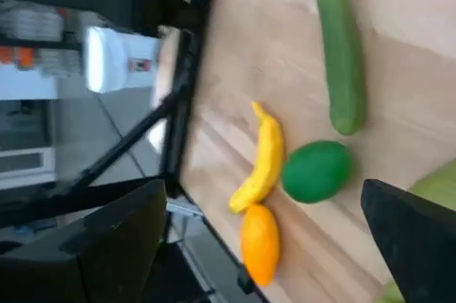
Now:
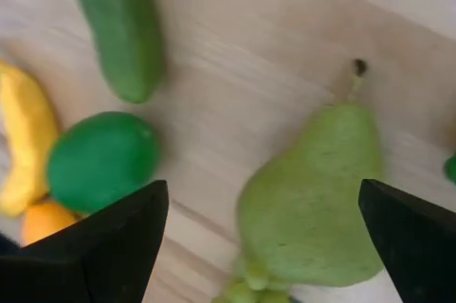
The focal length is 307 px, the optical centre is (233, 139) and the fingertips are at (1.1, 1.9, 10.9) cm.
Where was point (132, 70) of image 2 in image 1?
[348, 114]
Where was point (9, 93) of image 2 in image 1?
[267, 129]
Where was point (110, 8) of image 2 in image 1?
[343, 81]
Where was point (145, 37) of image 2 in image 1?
[360, 96]
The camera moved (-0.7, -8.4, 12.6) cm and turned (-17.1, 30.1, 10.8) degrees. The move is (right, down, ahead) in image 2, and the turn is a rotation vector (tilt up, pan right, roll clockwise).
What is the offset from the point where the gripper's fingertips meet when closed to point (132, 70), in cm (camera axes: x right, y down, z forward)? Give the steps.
In image 1: (348, 114)
Lens distortion: small
With the camera's turn undone = (348, 114) rotated by (17.1, -30.1, -10.8) degrees = (167, 12)
Shift in y = 12 − 70 = -58 px
Pixels from centre = 12 − 139 = -127 px
Depth = (focal length × move down − pixels from centre × move ahead) ÷ shift = (307 × (-8.4) − (-127) × 12.6) ÷ (-58) = (-2578.8 − (-1600.2)) ÷ (-58) = -978.6 ÷ (-58) = 16.9 cm
Right of the camera = (x − centre x) × depth ÷ focal length = (132 − 233) × 16.9 ÷ 307 = -5.6 cm
Down from the camera = (y − centre y) × depth ÷ focal length = (70 − 139) × 16.9 ÷ 307 = -3.8 cm
Offset = (right, down, depth) − fingertips = (-5.6, -3.8, 16.9) − (1.1, 1.9, 10.9) = (-6.7, -5.7, 6.0) cm
Between the fingers? no
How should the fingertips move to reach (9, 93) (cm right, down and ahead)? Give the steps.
In image 1: (267, 129)
Lens distortion: small
With the camera's turn undone = (267, 129) rotated by (17.1, -30.1, -10.8) degrees = (81, 36)
Shift in x = 81 − 9 = 72 px
Pixels from centre = 81 − 233 = -152 px
Depth = (focal length × move right − pixels from centre × move ahead) ÷ shift = (307 × (-0.7) − (-152) × 12.6) ÷ 72 = (-214.9 − (-1915.2)) ÷ 72 = 1700.3 ÷ 72 = 23.6 cm
Right of the camera ≈ -17.5 cm
Down from the camera ≈ -3.6 cm
Offset = (right, down, depth) − fingertips = (-17.5, -3.6, 23.6) − (1.1, 1.9, 10.9) = (-18.6, -5.5, 12.7) cm
Between the fingers? no
